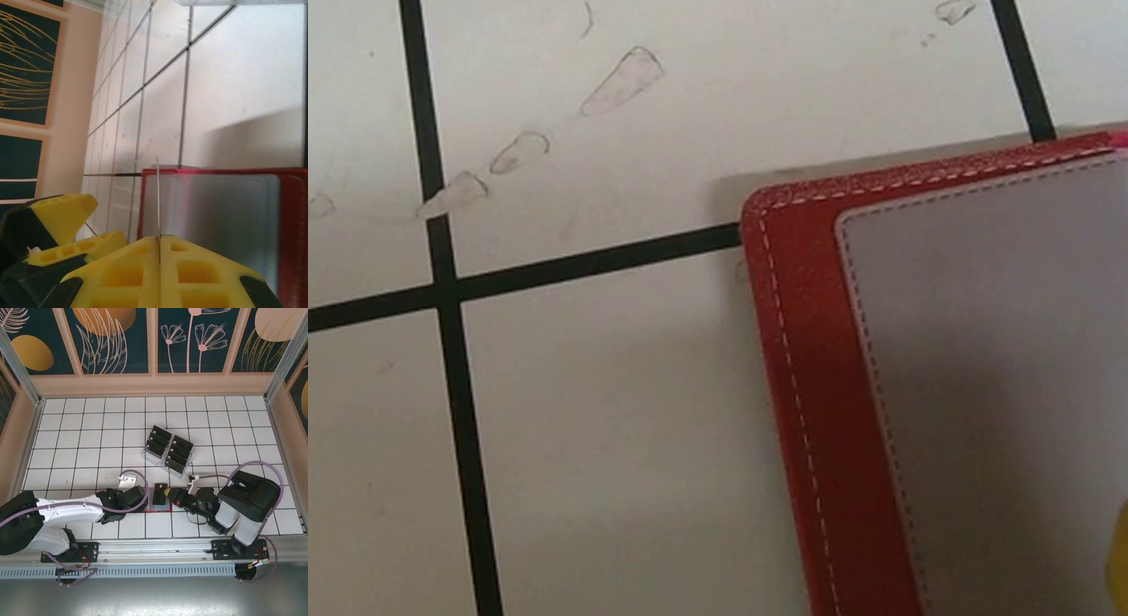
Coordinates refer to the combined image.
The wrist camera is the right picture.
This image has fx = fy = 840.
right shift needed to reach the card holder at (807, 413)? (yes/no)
yes
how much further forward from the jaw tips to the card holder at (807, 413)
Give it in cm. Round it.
Looks like 3 cm.
